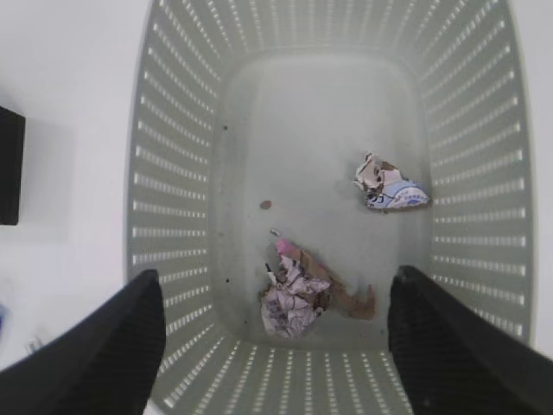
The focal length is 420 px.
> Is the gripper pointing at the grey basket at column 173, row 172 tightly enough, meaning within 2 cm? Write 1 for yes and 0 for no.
0
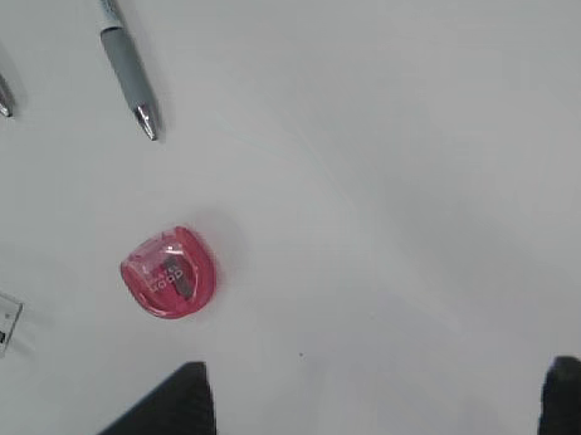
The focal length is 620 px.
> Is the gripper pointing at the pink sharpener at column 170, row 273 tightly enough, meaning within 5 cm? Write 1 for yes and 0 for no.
0
